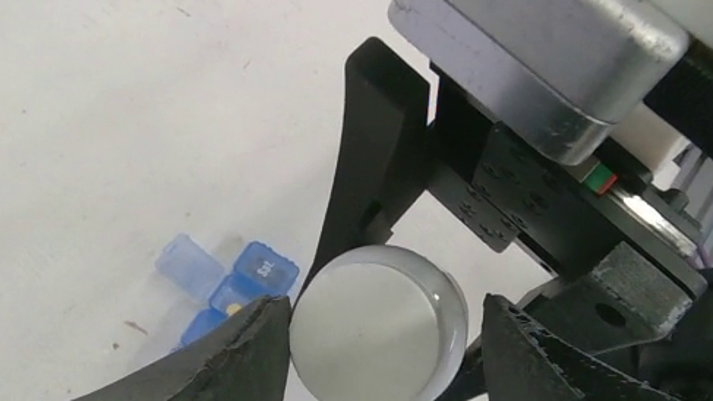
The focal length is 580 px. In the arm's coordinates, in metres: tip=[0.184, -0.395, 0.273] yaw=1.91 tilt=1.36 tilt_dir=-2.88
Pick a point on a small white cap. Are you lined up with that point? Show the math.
Small white cap: pixel (378, 330)
Going straight down, the gripper lands at: (384, 306)
Gap right in the picture ≈ -0.002 m
Gap up in the picture ≈ -0.007 m
Picture right, in the arm's axes = (cos(yaw), sin(yaw)) = (cos(1.91), sin(1.91)) = (-0.333, 0.943)
Picture up, in the arm's axes = (-sin(yaw), cos(yaw)) = (-0.943, -0.333)
Move = gap right * picture right + gap up * picture up = -0.002 * (-0.333, 0.943) + (-0.007) * (-0.943, -0.333) = (0.007, 0.000) m
Goal = tip + move = (0.184, -0.395) + (0.007, 0.000) = (0.191, -0.395) m
Length of the move = sqrt(0.007^2 + 0.000^2) = 0.007 m
Lined up (within 0.02 m)? 0.007 < 0.02, so yes
